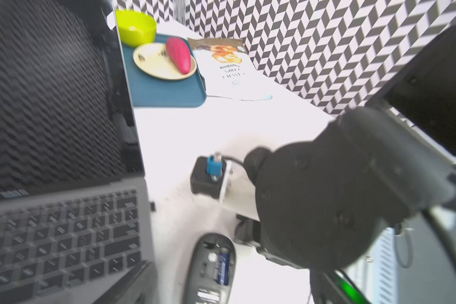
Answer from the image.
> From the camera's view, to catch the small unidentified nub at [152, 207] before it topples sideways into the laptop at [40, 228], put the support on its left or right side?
Left
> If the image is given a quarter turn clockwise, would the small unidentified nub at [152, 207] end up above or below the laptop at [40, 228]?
Below
